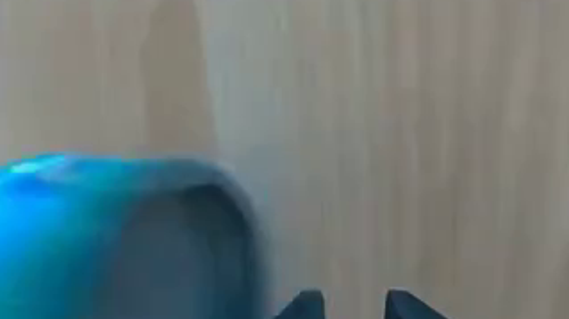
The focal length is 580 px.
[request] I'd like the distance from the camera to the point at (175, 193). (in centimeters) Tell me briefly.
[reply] 14.0 cm or so.
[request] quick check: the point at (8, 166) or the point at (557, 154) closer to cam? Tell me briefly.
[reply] The point at (557, 154) is nearer the lens.
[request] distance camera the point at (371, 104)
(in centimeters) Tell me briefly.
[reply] About 13.2 cm.
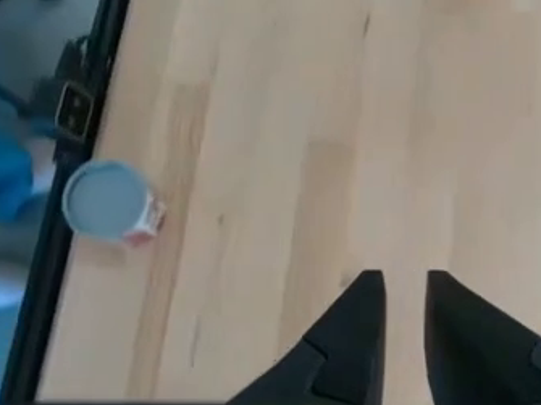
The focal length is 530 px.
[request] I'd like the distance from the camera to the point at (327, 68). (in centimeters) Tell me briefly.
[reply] 50.1 cm or so.
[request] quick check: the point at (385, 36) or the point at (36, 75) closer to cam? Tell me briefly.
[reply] The point at (385, 36) is nearer the lens.
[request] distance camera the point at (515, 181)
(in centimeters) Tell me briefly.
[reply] About 45.7 cm.
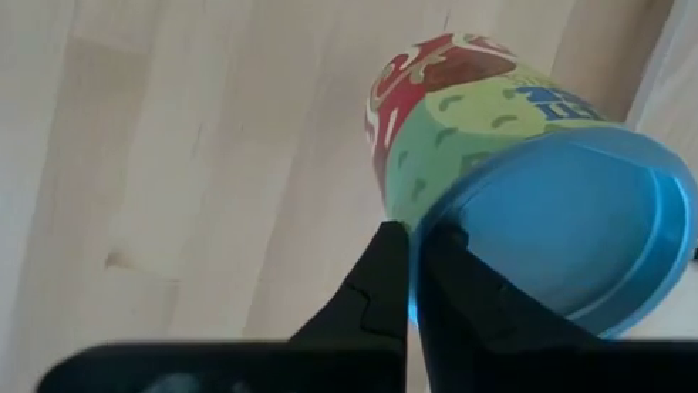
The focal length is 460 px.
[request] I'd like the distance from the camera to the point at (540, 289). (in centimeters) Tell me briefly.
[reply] 12.6 cm or so.
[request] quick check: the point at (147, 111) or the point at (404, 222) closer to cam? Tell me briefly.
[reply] The point at (404, 222) is nearer the lens.
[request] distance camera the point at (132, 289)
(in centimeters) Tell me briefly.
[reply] About 30.0 cm.
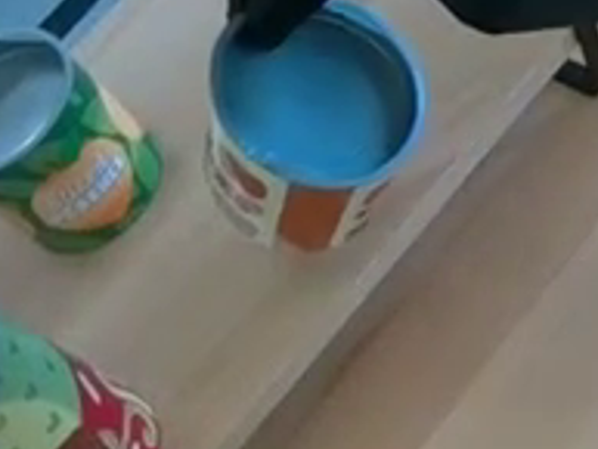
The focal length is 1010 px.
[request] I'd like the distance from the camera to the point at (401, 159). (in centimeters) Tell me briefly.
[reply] 31.2 cm or so.
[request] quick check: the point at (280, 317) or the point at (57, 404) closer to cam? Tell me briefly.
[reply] The point at (57, 404) is nearer the lens.
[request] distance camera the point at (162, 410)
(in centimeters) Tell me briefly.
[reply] About 38.0 cm.
